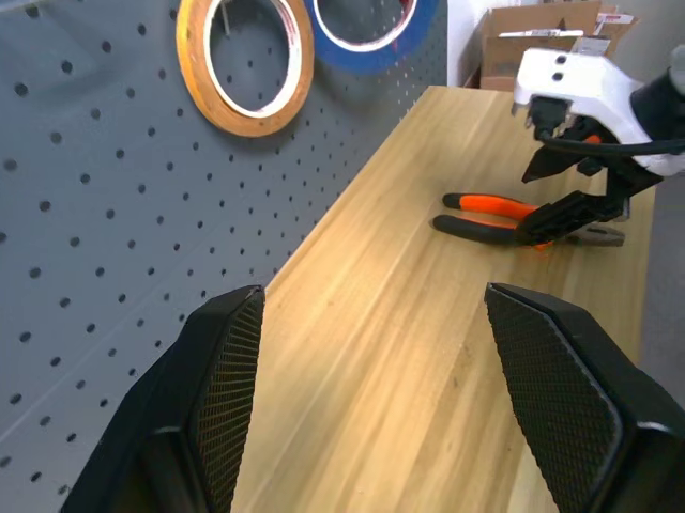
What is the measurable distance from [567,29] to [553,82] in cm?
101.7

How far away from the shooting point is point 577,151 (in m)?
0.254

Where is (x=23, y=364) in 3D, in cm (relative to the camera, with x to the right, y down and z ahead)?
(-16.2, 5.4, 21.1)

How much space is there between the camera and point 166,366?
68 mm

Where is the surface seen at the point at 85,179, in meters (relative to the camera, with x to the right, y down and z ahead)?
(-0.134, -0.042, 0.218)

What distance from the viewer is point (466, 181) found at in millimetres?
452

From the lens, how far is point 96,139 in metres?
0.216

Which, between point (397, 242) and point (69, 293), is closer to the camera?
point (69, 293)

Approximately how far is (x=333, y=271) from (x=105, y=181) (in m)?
0.205

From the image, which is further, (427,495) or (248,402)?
(427,495)

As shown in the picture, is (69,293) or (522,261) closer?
(69,293)

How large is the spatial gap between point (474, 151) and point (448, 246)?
0.160 metres

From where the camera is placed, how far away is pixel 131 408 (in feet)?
0.205

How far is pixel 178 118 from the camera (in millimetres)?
254

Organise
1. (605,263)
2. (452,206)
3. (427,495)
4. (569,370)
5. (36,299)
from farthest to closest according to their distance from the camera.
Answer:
(452,206) → (605,263) → (427,495) → (36,299) → (569,370)

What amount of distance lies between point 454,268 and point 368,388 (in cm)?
13.5

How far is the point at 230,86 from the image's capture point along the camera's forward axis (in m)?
0.282

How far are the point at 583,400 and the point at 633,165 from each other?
0.255 metres

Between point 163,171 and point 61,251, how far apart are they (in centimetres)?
7.3

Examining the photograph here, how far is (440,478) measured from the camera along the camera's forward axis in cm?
25.2

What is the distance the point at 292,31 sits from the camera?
0.305 m

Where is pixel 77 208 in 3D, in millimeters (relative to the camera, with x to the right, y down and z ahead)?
(-137, -26, 215)

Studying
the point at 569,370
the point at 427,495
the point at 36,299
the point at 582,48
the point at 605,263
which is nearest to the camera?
the point at 569,370
